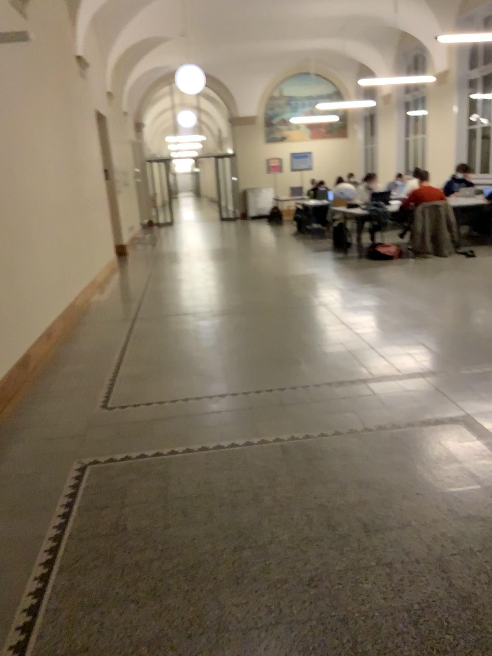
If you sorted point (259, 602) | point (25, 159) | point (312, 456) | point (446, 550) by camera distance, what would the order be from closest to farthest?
1. point (259, 602)
2. point (446, 550)
3. point (312, 456)
4. point (25, 159)

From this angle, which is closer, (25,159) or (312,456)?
(312,456)

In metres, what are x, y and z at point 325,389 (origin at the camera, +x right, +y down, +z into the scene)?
(0.54, 0.46, 3.67)

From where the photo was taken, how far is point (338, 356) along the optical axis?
4.31 m

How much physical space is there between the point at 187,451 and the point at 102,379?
1.41 metres

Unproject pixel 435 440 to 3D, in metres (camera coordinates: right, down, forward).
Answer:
(1.00, 0.63, 2.89)

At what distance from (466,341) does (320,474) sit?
2.40 metres

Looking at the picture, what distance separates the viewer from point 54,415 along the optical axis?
356 cm

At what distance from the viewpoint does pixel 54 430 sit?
333 centimetres

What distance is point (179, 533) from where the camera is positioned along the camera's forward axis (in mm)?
2268

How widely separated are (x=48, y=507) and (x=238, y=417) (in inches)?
48.0

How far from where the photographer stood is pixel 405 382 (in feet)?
12.2

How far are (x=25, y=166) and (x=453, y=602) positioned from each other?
4044 millimetres

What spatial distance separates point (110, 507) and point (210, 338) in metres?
2.58

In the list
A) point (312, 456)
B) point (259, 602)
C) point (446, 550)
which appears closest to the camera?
point (259, 602)

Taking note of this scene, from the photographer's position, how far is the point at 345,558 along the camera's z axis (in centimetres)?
204

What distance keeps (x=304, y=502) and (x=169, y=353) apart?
241 centimetres

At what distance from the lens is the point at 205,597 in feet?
6.27

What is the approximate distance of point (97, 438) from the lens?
10.5 feet

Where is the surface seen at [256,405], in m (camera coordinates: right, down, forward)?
(0.07, 0.54, 3.50)

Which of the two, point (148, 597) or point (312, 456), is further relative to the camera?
point (312, 456)

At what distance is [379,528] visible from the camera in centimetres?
220
